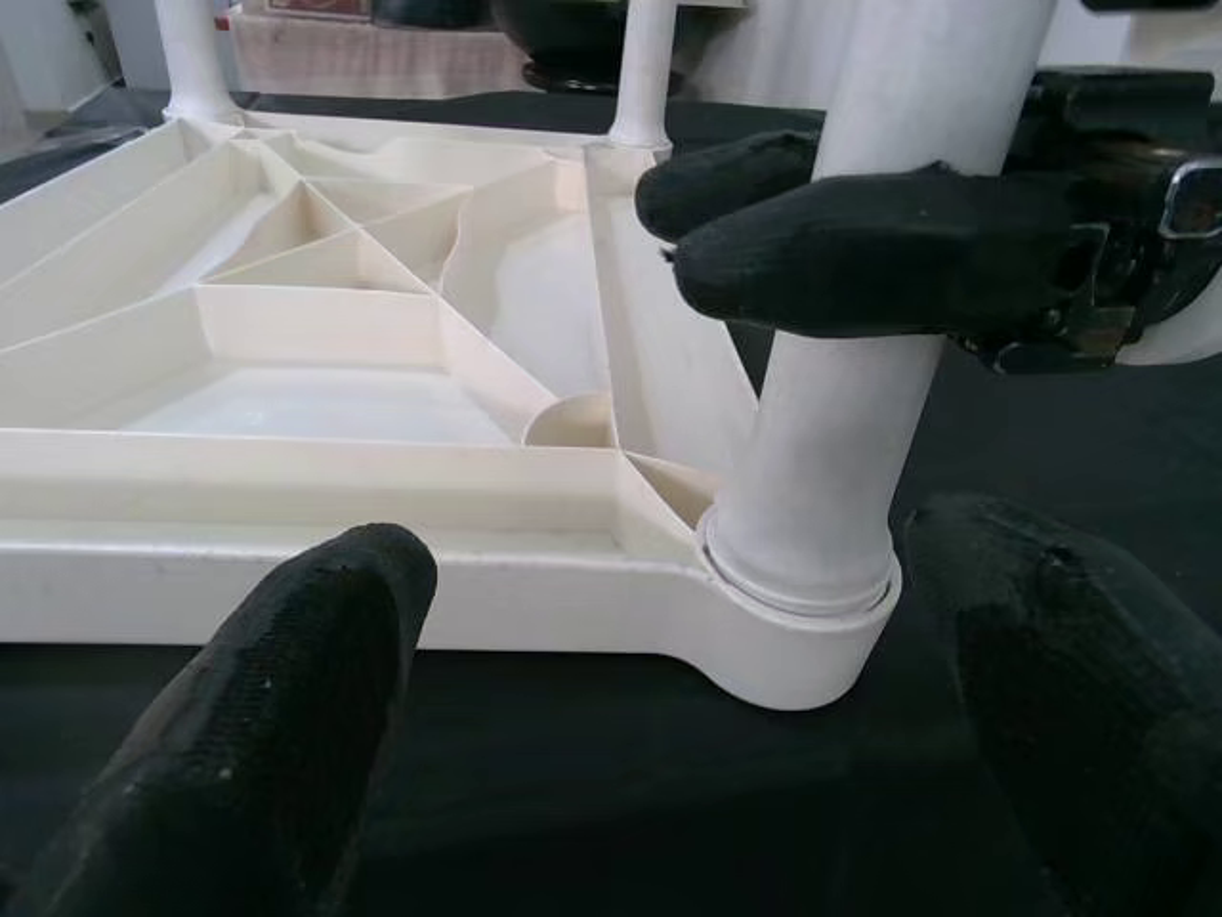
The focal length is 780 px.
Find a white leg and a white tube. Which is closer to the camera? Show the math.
White leg: at (188, 33), depth ~ 51.0 cm
White tube: at (638, 125), depth ~ 57.7 cm
Compare the depths: 51.0 < 57.7
Answer: white leg
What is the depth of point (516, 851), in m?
0.168
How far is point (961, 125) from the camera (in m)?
0.133
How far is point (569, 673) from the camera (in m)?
0.201
